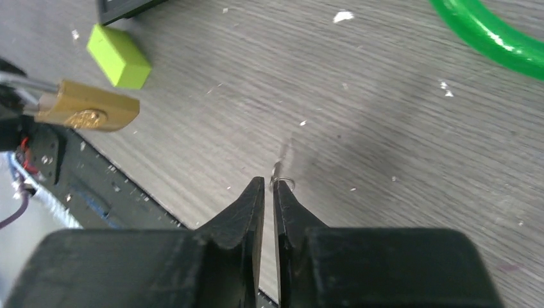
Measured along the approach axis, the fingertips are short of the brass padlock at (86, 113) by 0.8 centimetres.
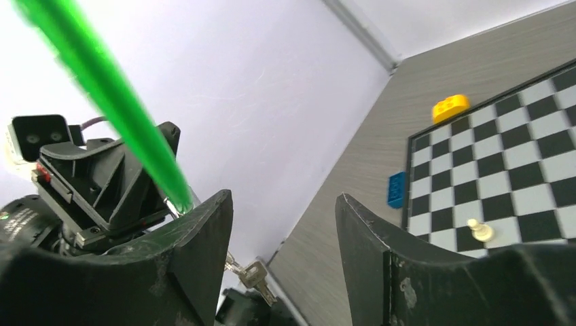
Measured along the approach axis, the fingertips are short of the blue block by 21.5 centimetres.
